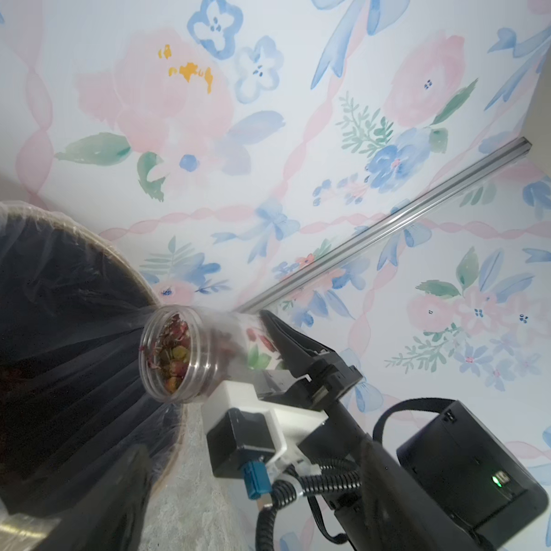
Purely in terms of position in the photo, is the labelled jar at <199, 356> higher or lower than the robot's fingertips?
The labelled jar at <199, 356> is higher in the photo.
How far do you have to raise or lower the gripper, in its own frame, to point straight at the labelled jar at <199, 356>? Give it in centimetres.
You'd move 5 cm down.
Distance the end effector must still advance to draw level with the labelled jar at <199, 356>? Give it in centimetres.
The labelled jar at <199, 356>: 10 cm.
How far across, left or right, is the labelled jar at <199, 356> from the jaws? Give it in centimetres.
I'd say 4 cm left.
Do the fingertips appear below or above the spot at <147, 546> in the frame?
In the frame, the fingertips are above the spot at <147, 546>.
